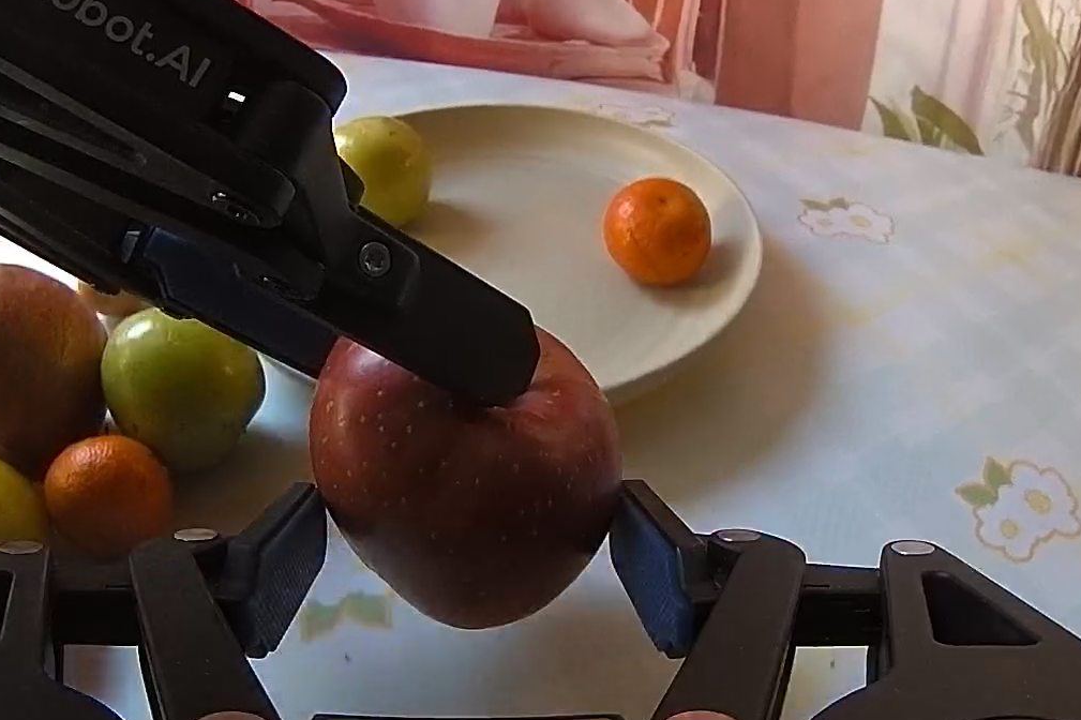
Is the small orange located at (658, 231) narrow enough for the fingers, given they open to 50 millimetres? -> Yes
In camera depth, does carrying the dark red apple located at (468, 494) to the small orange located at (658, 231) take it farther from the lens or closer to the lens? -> farther
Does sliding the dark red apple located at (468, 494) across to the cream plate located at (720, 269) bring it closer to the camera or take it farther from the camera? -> farther
